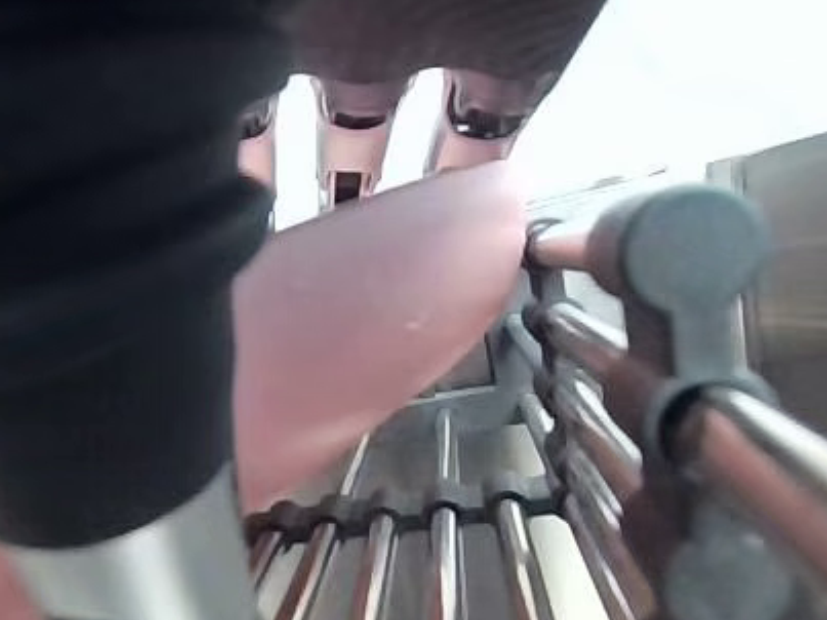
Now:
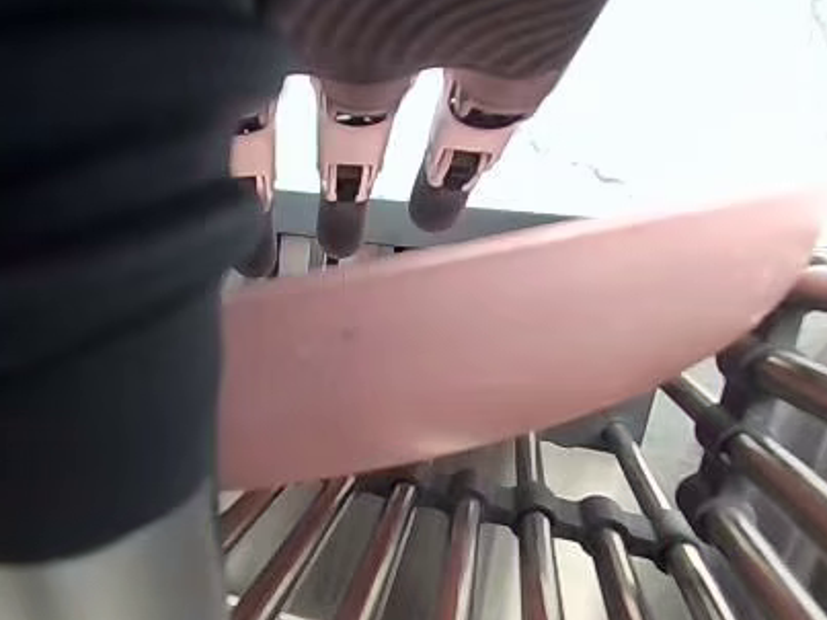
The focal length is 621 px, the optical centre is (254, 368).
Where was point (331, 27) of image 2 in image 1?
on the gripper
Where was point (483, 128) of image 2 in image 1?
on the gripper
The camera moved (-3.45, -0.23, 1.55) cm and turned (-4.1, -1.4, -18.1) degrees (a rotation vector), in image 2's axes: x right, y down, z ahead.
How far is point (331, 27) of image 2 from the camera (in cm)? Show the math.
Same point in image 1: it moves with the camera, so can't triangulate
Estimated depth: about 8.4 cm
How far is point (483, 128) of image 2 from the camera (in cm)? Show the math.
Same point in image 1: it moves with the camera, so can't triangulate
Estimated depth: about 11.4 cm
